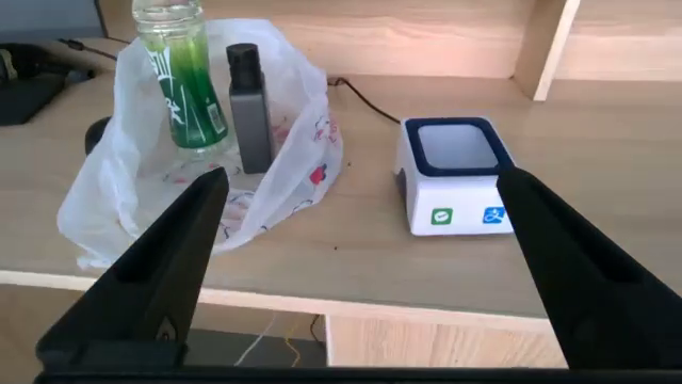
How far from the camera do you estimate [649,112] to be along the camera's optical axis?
53.1 centimetres

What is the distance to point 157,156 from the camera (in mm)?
411

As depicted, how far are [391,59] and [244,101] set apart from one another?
0.38 meters

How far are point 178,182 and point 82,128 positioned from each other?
25.5cm

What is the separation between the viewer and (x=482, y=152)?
1.075 ft

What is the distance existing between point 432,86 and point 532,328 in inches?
17.56

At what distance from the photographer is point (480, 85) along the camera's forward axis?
61.3 cm

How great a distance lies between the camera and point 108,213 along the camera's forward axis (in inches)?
12.45

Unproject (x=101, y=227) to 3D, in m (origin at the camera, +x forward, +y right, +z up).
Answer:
(0.306, -0.210, -0.032)

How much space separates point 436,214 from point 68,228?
32.2cm

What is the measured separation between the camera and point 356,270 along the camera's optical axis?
0.30 metres

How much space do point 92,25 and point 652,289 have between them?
27.59 inches

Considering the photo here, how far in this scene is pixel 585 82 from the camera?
0.60 meters

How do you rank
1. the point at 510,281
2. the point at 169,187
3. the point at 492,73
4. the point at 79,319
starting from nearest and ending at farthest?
the point at 79,319 < the point at 510,281 < the point at 169,187 < the point at 492,73

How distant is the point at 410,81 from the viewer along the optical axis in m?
0.63

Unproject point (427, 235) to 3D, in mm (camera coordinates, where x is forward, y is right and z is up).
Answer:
(328, 83, -41)

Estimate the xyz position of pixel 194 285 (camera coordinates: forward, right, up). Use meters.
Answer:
(0.095, -0.040, -0.026)

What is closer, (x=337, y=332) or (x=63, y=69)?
(x=337, y=332)

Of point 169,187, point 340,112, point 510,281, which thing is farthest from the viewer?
point 340,112

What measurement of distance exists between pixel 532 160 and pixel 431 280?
0.802 feet

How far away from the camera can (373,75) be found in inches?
25.92
